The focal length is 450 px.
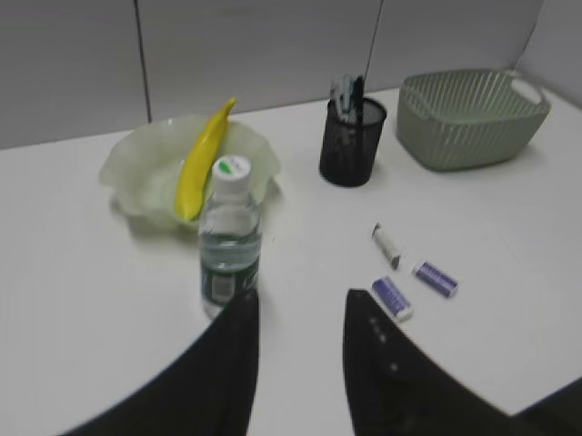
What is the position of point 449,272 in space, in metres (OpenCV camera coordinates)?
(0.178, 0.082, 0.505)

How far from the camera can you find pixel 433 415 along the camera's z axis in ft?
0.215

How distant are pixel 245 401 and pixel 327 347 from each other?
34.5 centimetres

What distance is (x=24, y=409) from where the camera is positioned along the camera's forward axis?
1.197ft

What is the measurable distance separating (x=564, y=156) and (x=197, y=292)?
0.585 metres

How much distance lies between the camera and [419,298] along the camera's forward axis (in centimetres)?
47.5

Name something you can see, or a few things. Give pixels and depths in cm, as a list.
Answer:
- bottle (231, 240): 39.4 cm

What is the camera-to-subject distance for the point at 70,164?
0.594 meters

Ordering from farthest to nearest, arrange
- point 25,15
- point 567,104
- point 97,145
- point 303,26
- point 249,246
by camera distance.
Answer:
point 567,104, point 303,26, point 97,145, point 25,15, point 249,246

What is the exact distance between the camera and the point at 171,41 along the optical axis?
645 millimetres

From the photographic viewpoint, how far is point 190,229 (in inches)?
20.57

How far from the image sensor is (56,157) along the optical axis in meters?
0.603

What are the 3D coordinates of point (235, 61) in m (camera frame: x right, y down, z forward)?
(-0.089, -0.219, 0.708)

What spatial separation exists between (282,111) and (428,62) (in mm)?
348

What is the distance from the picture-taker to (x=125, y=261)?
483 millimetres

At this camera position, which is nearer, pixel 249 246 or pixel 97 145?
pixel 249 246

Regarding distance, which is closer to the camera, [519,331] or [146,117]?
[519,331]

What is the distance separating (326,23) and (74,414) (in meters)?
0.640
